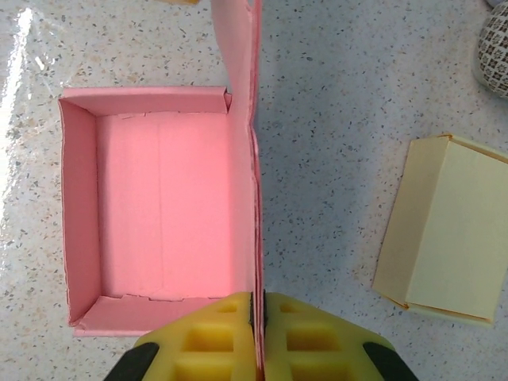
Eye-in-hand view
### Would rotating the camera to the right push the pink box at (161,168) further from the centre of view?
Yes

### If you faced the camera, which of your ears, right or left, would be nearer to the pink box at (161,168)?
Right

